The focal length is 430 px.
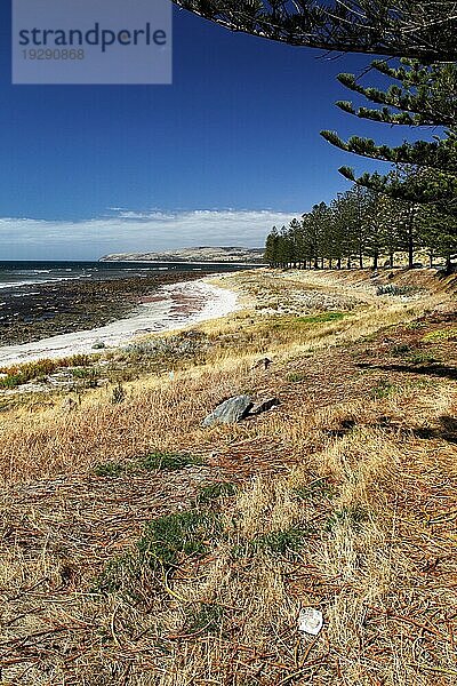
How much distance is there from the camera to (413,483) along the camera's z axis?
3.59 meters

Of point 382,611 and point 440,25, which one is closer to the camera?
point 382,611

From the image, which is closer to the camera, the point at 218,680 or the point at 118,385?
the point at 218,680

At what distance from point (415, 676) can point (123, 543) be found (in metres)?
1.99

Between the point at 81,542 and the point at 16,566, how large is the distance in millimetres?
448

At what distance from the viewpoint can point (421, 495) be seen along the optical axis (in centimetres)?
343

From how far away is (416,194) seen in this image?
23.0ft

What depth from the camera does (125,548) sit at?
3.09 metres

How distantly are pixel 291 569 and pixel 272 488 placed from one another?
986 millimetres

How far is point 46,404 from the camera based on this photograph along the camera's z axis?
1123 cm

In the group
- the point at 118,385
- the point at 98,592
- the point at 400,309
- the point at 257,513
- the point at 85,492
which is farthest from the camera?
the point at 400,309

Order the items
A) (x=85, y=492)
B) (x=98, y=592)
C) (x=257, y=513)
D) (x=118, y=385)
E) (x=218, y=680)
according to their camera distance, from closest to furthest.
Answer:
(x=218, y=680)
(x=98, y=592)
(x=257, y=513)
(x=85, y=492)
(x=118, y=385)

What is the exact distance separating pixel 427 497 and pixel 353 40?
154 inches

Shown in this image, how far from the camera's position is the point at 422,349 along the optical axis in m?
8.72

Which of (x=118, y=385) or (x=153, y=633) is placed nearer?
(x=153, y=633)

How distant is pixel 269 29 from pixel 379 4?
37.4 inches

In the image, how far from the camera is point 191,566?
113 inches

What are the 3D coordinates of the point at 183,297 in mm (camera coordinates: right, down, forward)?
(-5058, -5058, 48719)

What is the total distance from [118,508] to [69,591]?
99 centimetres

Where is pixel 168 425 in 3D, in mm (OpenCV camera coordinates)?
(-827, 1143, 5996)

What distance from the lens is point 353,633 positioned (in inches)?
88.9

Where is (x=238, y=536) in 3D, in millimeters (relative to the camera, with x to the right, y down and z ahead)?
(69, 1385, 3109)

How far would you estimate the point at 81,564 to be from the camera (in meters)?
2.94
